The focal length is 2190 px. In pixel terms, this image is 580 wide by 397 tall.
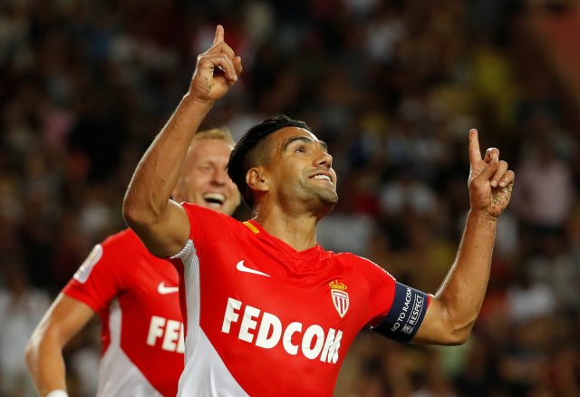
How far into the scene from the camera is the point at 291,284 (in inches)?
327

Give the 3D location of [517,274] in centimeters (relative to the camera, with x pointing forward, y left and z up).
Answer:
(2116, -221, -73)

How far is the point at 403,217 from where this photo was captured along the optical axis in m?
21.3

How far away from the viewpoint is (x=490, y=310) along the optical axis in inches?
776

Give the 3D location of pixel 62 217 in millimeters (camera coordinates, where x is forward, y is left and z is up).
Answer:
(20906, 2180, -186)

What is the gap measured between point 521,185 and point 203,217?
1492cm

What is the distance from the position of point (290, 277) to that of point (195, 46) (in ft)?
56.5

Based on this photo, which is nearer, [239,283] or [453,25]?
[239,283]

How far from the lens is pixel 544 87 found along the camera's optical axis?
26.3 metres

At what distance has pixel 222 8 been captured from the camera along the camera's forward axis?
85.3ft

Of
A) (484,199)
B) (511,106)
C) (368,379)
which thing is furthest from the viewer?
(511,106)

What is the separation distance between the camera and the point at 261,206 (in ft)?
29.2

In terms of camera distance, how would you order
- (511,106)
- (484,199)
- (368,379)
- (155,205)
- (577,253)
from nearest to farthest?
(155,205) → (484,199) → (368,379) → (577,253) → (511,106)

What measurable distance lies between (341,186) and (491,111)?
12.2 ft

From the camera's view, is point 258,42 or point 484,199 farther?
point 258,42

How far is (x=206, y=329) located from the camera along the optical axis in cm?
815

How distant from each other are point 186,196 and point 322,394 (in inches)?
116

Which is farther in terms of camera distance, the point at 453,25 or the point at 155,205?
the point at 453,25

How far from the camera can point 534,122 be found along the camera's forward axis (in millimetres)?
23422

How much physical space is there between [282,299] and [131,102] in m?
15.6

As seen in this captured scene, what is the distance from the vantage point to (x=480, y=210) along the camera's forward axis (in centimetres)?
897

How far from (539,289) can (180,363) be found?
1086cm

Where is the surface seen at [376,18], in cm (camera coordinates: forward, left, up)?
(2608, -103, 215)
